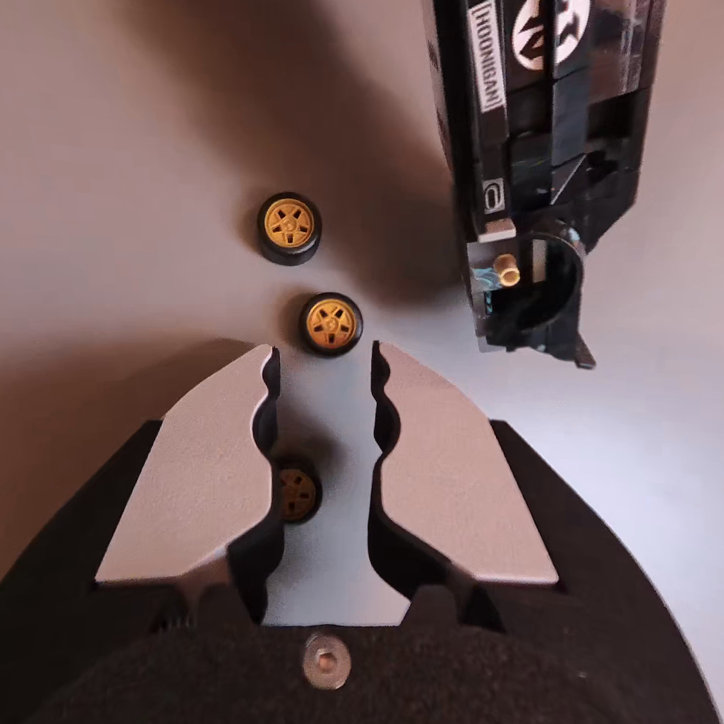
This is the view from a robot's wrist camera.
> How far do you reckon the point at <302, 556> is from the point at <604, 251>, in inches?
7.0 inches
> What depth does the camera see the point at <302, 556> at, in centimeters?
15.5 centimeters
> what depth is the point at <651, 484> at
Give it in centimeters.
18.3 centimeters
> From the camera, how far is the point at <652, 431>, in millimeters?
184 millimeters
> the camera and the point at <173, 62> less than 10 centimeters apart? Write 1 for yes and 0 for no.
0
